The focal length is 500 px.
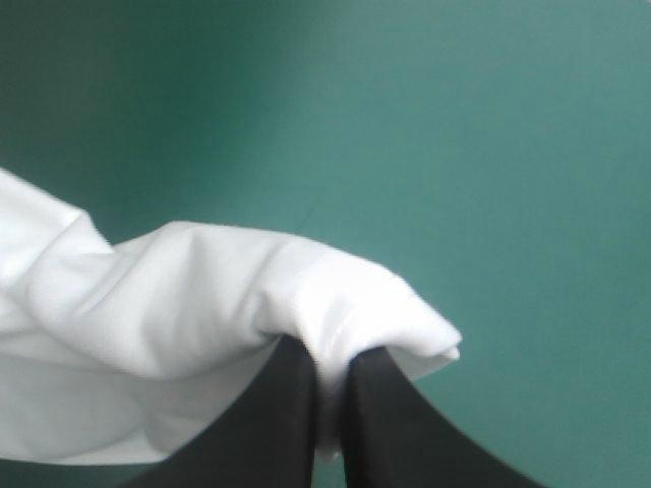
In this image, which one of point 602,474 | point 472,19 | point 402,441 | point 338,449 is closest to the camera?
point 402,441

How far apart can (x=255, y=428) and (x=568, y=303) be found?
42.5 cm

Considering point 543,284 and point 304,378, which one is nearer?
point 304,378

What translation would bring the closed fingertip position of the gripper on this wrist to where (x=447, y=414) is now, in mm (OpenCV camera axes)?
(94, 118, 270)

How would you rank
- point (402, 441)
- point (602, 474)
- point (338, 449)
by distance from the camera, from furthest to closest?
1. point (602, 474)
2. point (338, 449)
3. point (402, 441)

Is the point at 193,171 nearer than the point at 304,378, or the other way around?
the point at 304,378

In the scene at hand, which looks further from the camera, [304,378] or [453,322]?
[453,322]

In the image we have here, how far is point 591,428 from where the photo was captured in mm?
400

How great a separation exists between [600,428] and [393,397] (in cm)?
40.2

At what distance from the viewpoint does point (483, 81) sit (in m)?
0.51

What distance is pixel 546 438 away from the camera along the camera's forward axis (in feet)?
1.29

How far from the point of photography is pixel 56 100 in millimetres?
454

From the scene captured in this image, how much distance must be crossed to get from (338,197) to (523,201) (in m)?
0.17

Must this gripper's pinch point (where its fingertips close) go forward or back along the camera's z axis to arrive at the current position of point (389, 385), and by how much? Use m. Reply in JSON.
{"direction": "back", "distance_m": 0.036}

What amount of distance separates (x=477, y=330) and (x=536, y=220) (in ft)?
0.40

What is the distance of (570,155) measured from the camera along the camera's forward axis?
0.49m

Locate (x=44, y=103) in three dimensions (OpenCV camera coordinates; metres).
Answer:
(-0.249, -0.105, 0.452)

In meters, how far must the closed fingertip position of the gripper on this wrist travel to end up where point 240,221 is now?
0.32

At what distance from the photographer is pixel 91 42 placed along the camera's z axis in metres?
0.48

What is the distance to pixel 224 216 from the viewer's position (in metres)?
0.43

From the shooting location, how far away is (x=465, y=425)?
391mm

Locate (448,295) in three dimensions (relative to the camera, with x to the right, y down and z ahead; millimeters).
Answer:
(105, 64, 427)

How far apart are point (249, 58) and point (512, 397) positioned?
0.38 m

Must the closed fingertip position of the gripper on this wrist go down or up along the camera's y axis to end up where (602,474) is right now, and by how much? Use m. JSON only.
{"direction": "down", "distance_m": 0.163}

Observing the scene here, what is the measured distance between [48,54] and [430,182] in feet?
1.23

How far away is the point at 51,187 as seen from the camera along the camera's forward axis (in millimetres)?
424

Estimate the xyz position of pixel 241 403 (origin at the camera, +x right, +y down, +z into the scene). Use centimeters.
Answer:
(-1.3, 2.9, 8.1)
